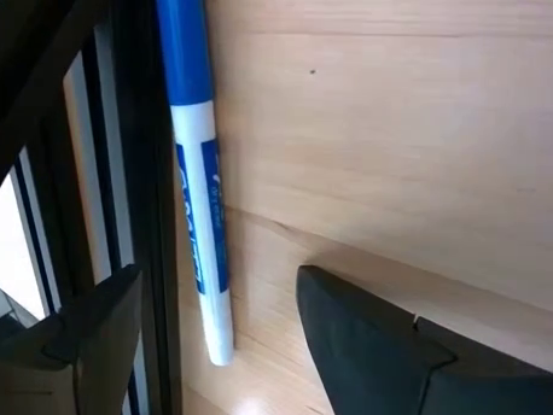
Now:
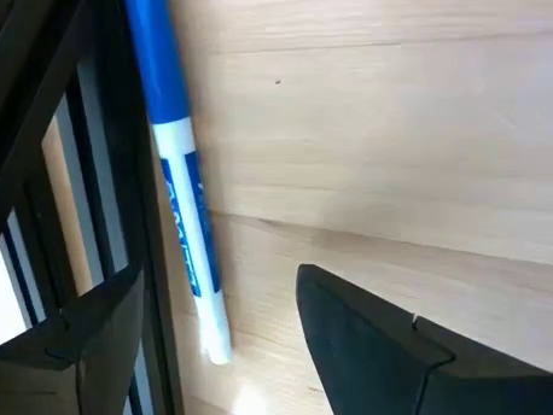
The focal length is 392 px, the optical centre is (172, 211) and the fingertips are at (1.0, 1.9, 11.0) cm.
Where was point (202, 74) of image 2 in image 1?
[229, 54]
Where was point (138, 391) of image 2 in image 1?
[136, 387]
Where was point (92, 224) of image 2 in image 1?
[102, 206]
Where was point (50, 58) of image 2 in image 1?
[60, 20]
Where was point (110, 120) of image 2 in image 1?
[128, 93]
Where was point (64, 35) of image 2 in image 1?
out of view
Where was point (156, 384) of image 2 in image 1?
[154, 379]
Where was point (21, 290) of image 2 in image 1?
[40, 273]
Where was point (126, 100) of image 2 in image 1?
[145, 76]
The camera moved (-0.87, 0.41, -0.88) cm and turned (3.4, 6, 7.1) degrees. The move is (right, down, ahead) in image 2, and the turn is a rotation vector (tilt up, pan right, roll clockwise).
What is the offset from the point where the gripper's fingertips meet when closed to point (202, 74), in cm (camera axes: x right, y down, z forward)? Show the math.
In image 1: (229, 54)
Lens distortion: small
With the camera's turn undone = (229, 54) rotated by (-3.4, -6, -7.1) degrees = (169, 78)
Shift in x = 169 - 202 = -33 px
Pixels from centre = 169 - 172 = -3 px
Depth = (focal length · move right - pixels from centre · move ahead) / shift = (392 · (-0.87) - (-3) · (-0.88)) / (-33) = (-341.04 - 2.64) / (-33) = -343.68 / (-33) = 10.4 cm
Right of the camera = (x - centre x) · depth / focal length = (202 - 172) · 10.4 / 392 = 0.8 cm
Down from the camera = (y - centre y) · depth / focal length = (74 - 211) · 10.4 / 392 = -3.6 cm
From the fingertips = (right, down, depth) - fingertips = (0.8, -3.6, 10.4) - (1.0, 1.9, 11.0) = (-0.2, -5.5, -0.6) cm
Between the fingers? no
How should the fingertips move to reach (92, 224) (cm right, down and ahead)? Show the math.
In image 1: (102, 206)
Lens distortion: small
With the camera's turn undone = (102, 206) rotated by (-3.4, -6, -7.1) degrees = (60, 241)
Shift in x = 60 - 92 = -32 px
Pixels from centre = 60 - 172 = -112 px
Depth = (focal length · move right - pixels from centre · move ahead) / shift = (392 · (-0.87) - (-112) · (-0.88)) / (-32) = (-341.04 - 98.56) / (-32) = -439.6 / (-32) = 13.7 cm
Right of the camera = (x - centre x) · depth / focal length = (92 - 172) · 13.7 / 392 = -2.8 cm
Down from the camera = (y - centre y) · depth / focal length = (224 - 211) · 13.7 / 392 = 0.5 cm
From the fingertips = (right, down, depth) - fingertips = (-2.8, 0.5, 13.7) - (1.0, 1.9, 11.0) = (-3.8, -1.4, 2.7) cm
Between the fingers? no
